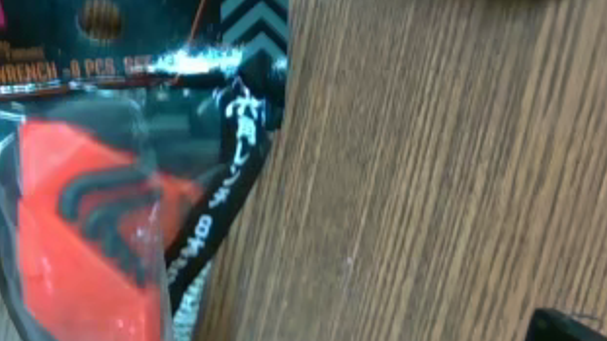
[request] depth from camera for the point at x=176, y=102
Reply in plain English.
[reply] It's about 0.133 m away.
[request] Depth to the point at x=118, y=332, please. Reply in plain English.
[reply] I'd say 0.128 m.
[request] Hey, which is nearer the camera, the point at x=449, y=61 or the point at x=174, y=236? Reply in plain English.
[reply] The point at x=174, y=236 is the nearer one.
